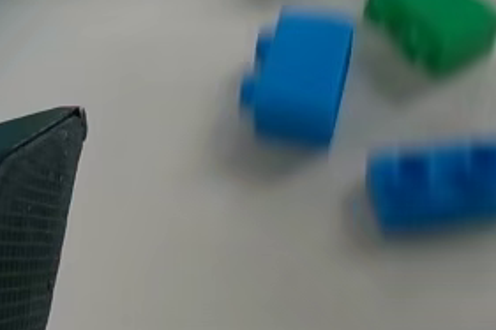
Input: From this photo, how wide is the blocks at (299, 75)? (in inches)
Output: 1.0 in
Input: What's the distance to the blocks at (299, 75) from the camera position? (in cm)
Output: 17.2 cm
